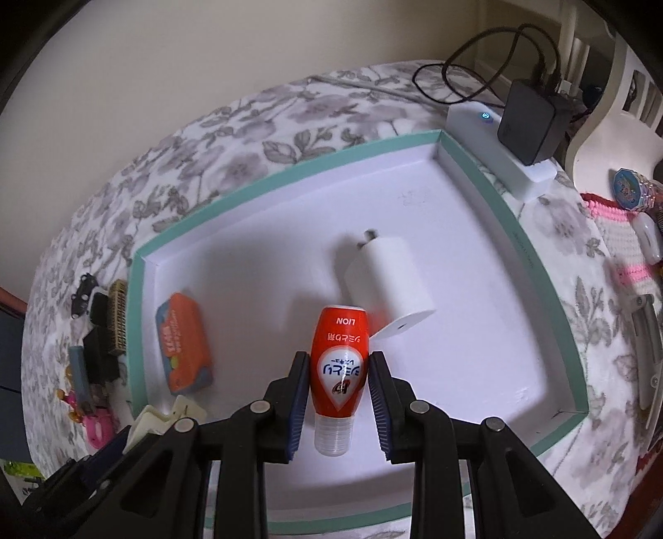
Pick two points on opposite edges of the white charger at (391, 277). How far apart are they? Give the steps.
Real size: about 3.9 cm
Edge pixels: (350, 296), (416, 267)
Size in pixels = sqrt((416 - 350)^2 + (296 - 267)^2) = 72 px
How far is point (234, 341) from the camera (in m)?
0.162
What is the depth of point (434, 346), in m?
0.139
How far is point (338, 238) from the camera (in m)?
0.174
